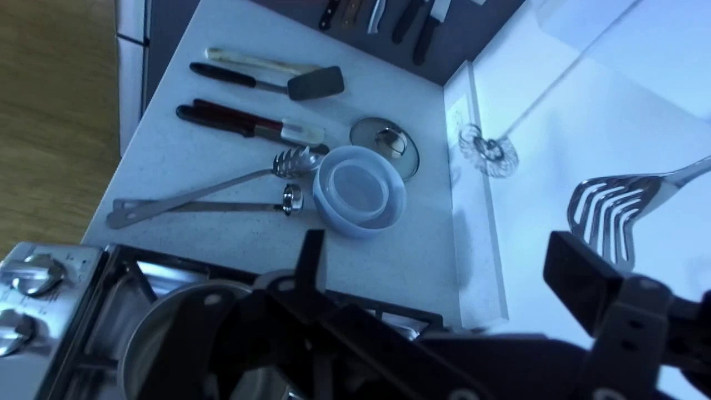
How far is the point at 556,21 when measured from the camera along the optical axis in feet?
0.967

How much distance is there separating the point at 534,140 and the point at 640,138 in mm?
205

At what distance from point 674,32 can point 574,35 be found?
0.220 ft

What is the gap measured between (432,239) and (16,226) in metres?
1.287

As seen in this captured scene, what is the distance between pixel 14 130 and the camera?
1.401 metres

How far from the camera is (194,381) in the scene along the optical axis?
0.265ft

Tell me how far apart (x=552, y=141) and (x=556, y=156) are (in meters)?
0.032

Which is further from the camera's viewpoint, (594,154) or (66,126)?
(66,126)

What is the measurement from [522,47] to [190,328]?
94.1cm

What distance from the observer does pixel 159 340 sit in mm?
491

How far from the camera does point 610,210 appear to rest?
0.397m

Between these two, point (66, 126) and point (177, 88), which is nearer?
point (177, 88)

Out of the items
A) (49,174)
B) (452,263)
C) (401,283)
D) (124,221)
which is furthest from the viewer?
(49,174)

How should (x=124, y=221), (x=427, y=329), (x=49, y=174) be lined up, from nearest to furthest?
(x=124, y=221) → (x=427, y=329) → (x=49, y=174)

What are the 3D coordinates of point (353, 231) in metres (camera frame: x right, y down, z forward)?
(-0.010, 0.052, 0.698)

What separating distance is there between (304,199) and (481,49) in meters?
0.616

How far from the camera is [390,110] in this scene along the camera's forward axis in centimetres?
96.3

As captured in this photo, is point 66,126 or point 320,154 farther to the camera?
point 66,126

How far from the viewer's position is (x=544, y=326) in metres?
0.614

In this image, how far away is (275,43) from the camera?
0.898 meters

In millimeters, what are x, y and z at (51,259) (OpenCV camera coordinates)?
(-386, 72, 513)

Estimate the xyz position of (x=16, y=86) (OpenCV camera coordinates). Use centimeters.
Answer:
(-123.5, -41.3, 147.1)

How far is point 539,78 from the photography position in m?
0.794
